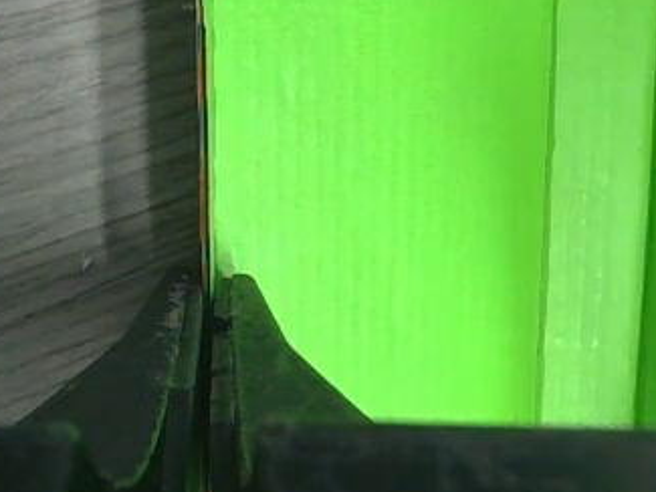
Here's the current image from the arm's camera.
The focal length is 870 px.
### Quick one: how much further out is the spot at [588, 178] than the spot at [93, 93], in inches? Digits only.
2.2

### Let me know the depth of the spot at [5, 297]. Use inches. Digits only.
5.3

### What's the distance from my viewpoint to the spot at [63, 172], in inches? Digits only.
5.3

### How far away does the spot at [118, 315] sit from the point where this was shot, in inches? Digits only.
5.7

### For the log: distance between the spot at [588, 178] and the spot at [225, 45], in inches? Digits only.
3.4

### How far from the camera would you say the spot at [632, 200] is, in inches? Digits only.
7.8

